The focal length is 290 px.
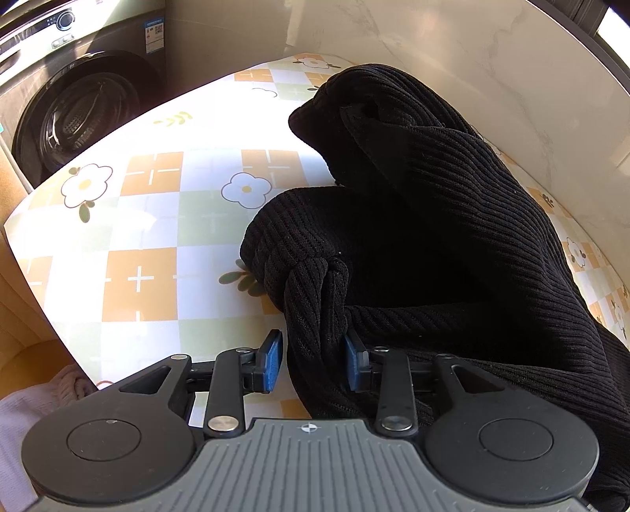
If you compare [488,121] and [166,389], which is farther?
[488,121]

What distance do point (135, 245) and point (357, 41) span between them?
0.57 meters

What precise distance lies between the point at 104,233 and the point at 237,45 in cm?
68.7

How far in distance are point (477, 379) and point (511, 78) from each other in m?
0.56

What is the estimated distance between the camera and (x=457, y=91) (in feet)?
1.47

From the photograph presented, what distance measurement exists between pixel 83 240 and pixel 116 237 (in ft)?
0.12

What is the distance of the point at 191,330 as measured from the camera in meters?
0.19

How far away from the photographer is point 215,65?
0.69 meters

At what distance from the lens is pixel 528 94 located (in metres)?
0.36

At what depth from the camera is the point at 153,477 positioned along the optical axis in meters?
0.04

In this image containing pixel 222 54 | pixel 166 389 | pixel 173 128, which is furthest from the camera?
pixel 222 54

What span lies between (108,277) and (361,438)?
22.8 centimetres

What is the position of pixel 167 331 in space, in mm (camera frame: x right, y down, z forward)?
(-105, 46, 186)

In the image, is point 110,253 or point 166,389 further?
point 110,253

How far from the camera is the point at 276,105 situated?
0.37 meters

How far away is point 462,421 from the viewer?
56mm

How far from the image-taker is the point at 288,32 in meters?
0.52

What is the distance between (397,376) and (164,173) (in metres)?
0.29

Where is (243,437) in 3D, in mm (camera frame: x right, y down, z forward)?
(-16, 38, 55)

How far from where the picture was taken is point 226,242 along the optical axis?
0.764 feet

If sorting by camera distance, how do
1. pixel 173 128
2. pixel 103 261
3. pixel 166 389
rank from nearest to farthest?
pixel 166 389, pixel 103 261, pixel 173 128

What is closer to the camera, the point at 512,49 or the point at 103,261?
the point at 103,261

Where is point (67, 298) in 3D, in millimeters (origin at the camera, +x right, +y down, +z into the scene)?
(-205, 27, 176)
